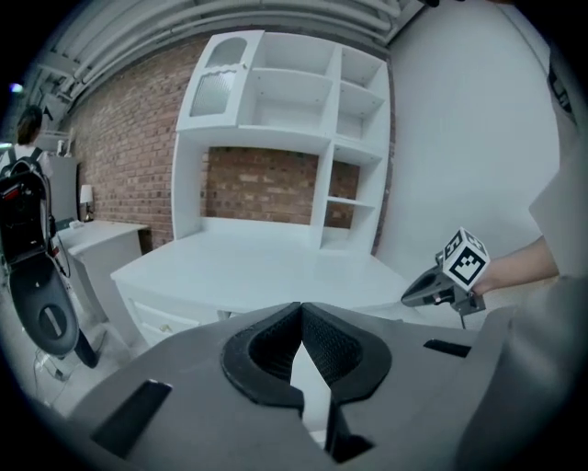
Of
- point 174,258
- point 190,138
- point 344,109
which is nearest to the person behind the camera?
point 174,258

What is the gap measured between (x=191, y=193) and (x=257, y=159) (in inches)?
17.04

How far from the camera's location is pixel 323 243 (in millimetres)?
756

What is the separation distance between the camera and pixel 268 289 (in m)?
0.340

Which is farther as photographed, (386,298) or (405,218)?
(405,218)

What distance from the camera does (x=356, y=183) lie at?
2.901 feet

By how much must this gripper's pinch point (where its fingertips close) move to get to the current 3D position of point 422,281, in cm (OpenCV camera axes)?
(27.4, 5.0, 13.4)

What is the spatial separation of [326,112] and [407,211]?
30.72 inches

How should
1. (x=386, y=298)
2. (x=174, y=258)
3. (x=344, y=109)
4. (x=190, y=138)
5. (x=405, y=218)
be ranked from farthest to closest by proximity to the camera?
(x=405, y=218), (x=344, y=109), (x=190, y=138), (x=174, y=258), (x=386, y=298)

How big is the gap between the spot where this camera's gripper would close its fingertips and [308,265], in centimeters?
39.0

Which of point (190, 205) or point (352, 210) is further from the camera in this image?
point (352, 210)

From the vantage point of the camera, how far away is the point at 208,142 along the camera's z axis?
597 millimetres

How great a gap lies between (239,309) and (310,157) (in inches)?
34.24

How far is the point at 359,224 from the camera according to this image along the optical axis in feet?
2.527

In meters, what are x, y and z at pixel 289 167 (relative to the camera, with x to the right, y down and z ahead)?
(-0.045, -0.419, 0.814)

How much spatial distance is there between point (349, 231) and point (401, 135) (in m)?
0.843

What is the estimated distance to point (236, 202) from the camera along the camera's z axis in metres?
0.834

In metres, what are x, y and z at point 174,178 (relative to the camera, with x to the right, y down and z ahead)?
(-0.556, -0.255, 0.483)

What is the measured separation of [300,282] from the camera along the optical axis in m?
0.385

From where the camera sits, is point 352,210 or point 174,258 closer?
point 174,258

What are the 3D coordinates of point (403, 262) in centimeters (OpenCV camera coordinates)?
(71.9, 18.4, 79.9)

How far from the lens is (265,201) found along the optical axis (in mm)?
855

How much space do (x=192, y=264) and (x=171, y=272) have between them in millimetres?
75

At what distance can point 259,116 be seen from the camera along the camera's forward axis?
64.8cm

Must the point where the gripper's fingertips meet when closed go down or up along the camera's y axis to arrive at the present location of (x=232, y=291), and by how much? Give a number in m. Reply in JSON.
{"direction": "down", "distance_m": 0.083}

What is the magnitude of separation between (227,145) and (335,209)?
78.6 centimetres

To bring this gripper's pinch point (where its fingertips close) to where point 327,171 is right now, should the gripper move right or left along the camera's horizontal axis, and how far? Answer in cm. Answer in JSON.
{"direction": "right", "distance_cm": 12.3}
